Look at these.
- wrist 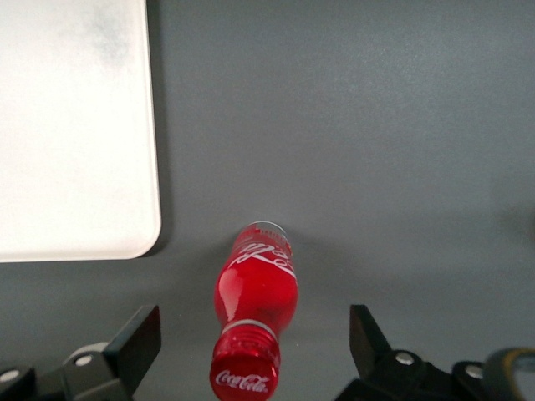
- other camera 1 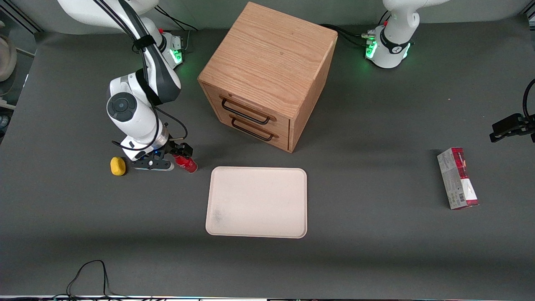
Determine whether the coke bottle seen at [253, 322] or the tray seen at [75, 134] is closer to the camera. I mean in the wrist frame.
the coke bottle

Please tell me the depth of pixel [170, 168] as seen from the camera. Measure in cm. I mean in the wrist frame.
29 cm

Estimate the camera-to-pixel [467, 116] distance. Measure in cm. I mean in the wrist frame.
29 cm

